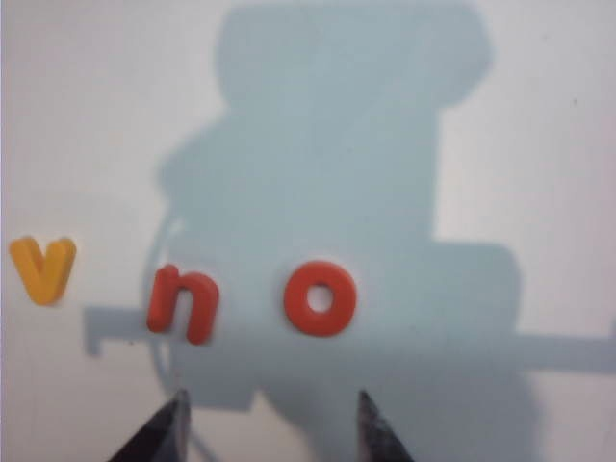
Please estimate how far the spot at pixel (385, 433) lies from the spot at pixel (581, 187). I need it in mm.
98
farther from camera: the spot at pixel (385, 433) or the spot at pixel (581, 187)?
spot at pixel (581, 187)
What's the camera's distance to the spot at pixel (356, 103)? I need it in mm.
136
the depth at the spot at pixel (215, 110)? I need it in mm.
142
I want to know how far the spot at pixel (35, 272) is from the camera. I need it in mm.
153
Please determine how far apart the spot at pixel (215, 110) and the spot at pixel (35, 272) are. I need it in mm.
85
Say the depth of the spot at pixel (421, 257). I need it in mm.
141
Is the spot at pixel (189, 282) less than 400 mm away from where the picture was taken?
yep
